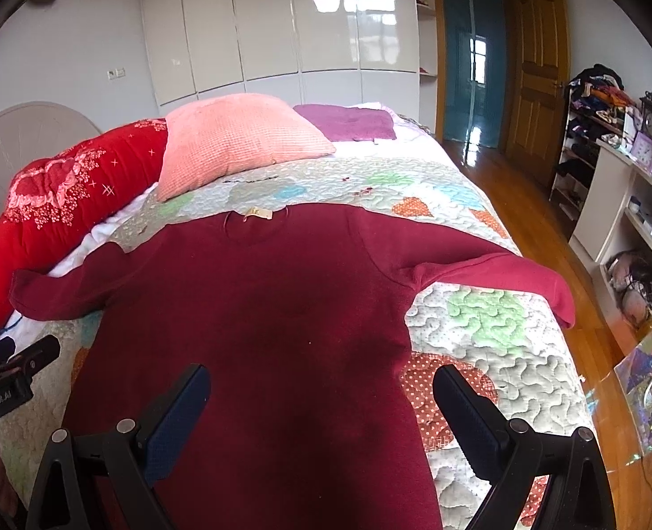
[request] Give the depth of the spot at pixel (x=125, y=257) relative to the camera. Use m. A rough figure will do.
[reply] 0.35
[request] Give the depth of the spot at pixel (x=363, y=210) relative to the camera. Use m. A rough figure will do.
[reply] 0.38
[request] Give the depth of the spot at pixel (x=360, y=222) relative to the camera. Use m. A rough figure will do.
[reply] 0.36
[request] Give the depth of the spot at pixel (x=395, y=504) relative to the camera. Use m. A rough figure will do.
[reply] 0.12
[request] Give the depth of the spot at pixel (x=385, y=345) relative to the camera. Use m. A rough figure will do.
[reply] 0.22
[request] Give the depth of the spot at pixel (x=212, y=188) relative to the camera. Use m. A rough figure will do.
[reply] 0.52
